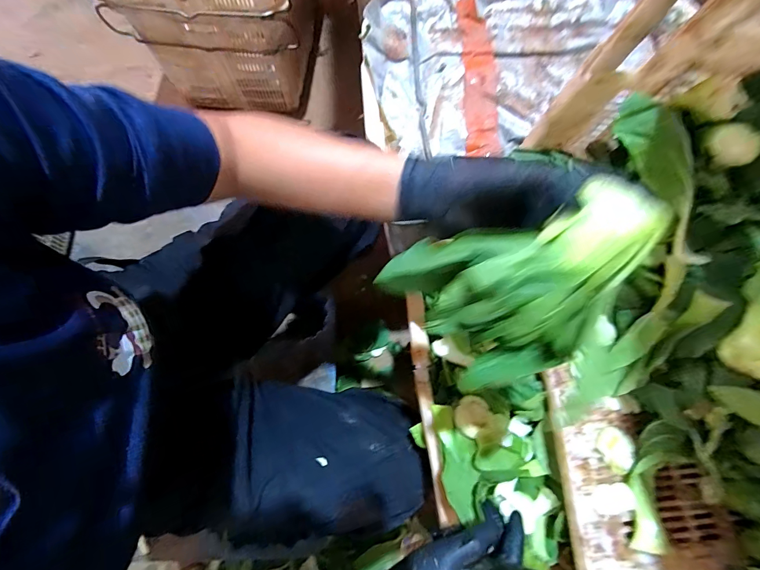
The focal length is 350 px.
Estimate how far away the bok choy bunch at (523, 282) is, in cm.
26.5
